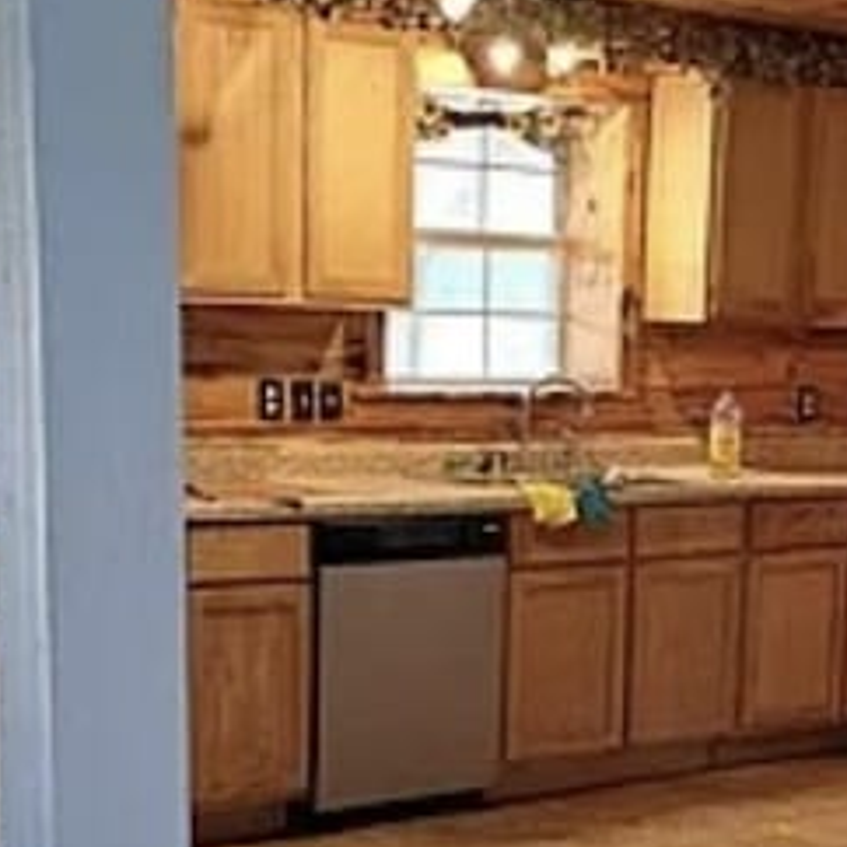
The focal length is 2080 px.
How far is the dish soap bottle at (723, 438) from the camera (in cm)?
687.9
